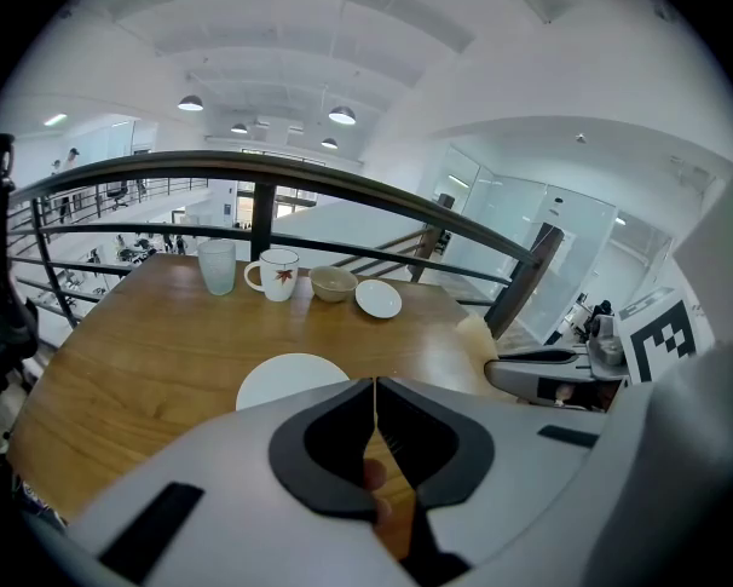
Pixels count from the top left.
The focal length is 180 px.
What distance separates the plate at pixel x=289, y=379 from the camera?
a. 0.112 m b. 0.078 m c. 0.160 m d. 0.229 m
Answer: d
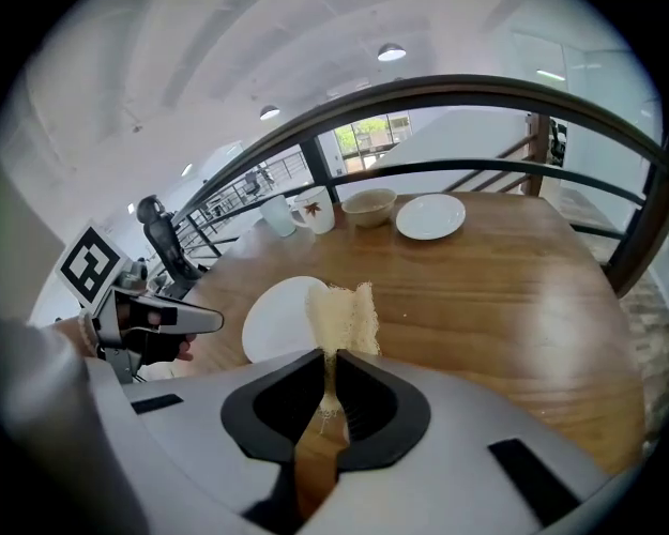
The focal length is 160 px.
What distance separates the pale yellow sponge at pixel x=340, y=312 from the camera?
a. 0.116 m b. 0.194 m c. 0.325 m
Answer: a
